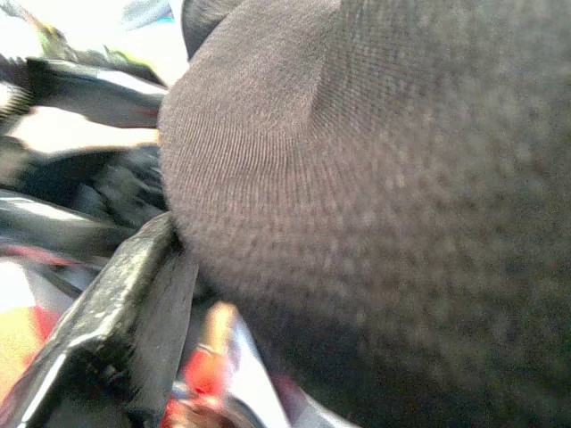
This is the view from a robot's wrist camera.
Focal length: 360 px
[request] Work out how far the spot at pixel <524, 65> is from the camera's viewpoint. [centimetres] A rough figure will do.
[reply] 6 centimetres
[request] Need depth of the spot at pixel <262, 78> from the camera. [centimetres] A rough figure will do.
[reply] 9 centimetres
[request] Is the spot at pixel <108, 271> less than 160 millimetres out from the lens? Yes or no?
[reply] yes
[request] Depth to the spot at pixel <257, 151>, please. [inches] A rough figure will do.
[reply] 3 inches
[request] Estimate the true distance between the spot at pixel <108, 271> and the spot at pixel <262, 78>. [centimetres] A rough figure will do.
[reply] 6 centimetres
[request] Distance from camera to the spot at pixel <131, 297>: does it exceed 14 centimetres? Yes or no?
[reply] no
